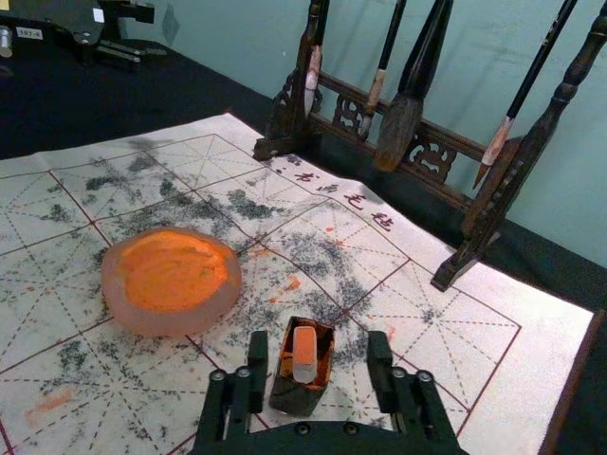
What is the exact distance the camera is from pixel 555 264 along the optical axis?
363mm

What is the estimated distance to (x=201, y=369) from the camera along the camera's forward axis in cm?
22.5

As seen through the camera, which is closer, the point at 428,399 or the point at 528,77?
the point at 428,399

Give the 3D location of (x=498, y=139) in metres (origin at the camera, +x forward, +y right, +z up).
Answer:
(0.278, 0.148, 0.066)

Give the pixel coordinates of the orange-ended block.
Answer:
[303,351]

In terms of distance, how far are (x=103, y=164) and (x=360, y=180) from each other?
28.2 centimetres

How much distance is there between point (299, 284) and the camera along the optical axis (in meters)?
0.29

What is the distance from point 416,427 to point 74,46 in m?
0.39

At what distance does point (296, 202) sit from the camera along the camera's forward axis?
1.262ft

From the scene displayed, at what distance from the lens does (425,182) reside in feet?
1.13

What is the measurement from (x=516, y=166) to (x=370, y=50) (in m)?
0.28

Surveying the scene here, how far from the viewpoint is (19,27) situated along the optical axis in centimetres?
31.5

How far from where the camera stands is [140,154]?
0.42 meters

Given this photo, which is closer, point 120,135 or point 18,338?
point 18,338

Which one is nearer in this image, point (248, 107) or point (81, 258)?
point (81, 258)

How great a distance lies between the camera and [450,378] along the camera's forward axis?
0.807 ft

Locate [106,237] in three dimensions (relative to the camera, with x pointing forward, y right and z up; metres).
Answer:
(0.303, -0.159, -0.008)

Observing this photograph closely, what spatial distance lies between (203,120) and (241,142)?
3.04 inches
